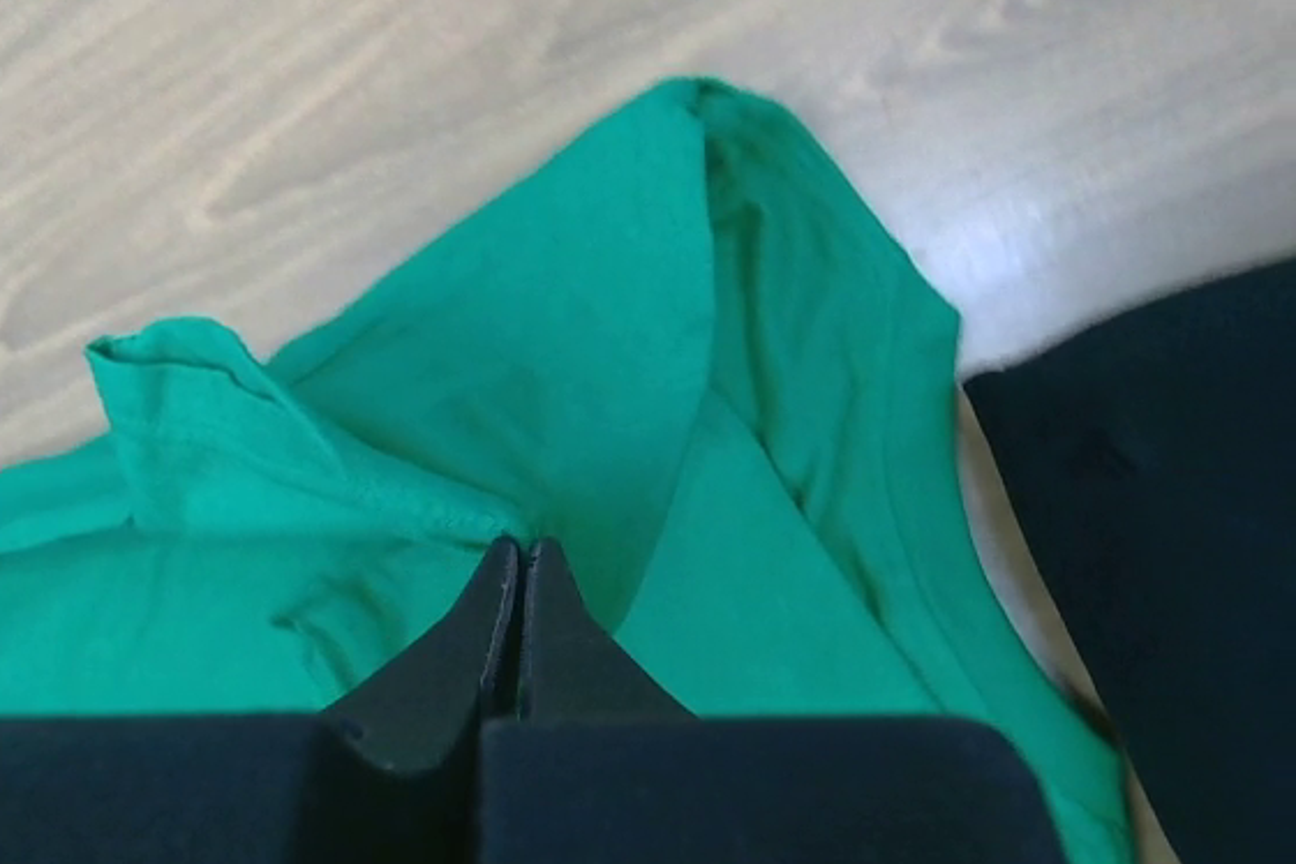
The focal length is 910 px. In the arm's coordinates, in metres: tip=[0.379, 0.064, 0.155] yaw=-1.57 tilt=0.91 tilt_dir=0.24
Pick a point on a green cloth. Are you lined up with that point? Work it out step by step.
Green cloth: at (673, 361)
Spot straight below the gripper: (658, 511)
Error right in the picture ≈ 0.005 m
Error up in the picture ≈ 0.043 m
Picture right, in the arm's axes = (cos(yaw), sin(yaw)) = (cos(-1.57), sin(-1.57)) = (0.001, -1.000)
Picture up, in the arm's axes = (-sin(yaw), cos(yaw)) = (1.000, 0.001)
Move = error right × picture right + error up × picture up = 0.005 × (0.001, -1.000) + 0.043 × (1.000, 0.001) = (0.043, -0.005) m
Target = tip + move = (0.379, 0.064) + (0.043, -0.005) = (0.422, 0.059) m
Distance to move = √(0.043² + (-0.005)²) = 0.043 m
Lined up (within 0.02 m)? 0.043 ≥ 0.02, so no
